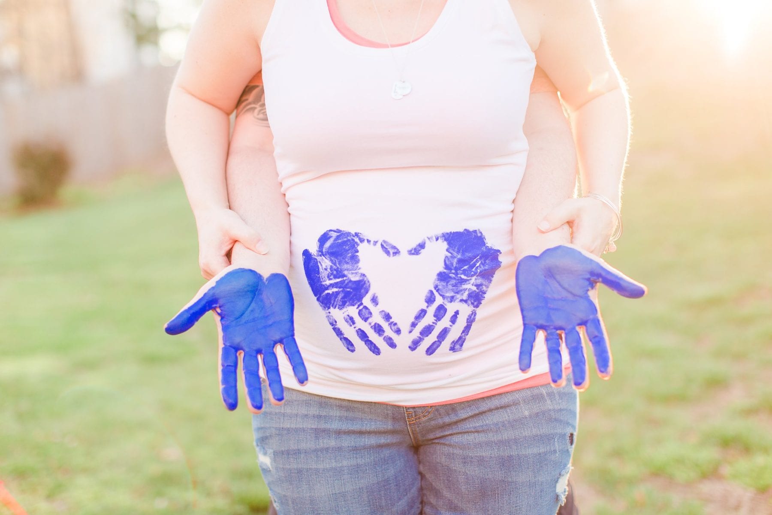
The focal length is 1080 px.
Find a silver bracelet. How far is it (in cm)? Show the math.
Location: (615, 212)
Endpoints: (597, 193), (621, 236)
Size in the image = sqrt((621 - 597)^2 + (236 - 193)^2) = 49 px
Actual size ≈ 6.2 cm
Depth = focal length * actual size / size in the image = 1080 * 6.2 / 49 = 136.7 cm
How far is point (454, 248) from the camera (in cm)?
126.5
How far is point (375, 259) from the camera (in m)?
1.268
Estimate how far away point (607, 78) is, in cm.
135.5
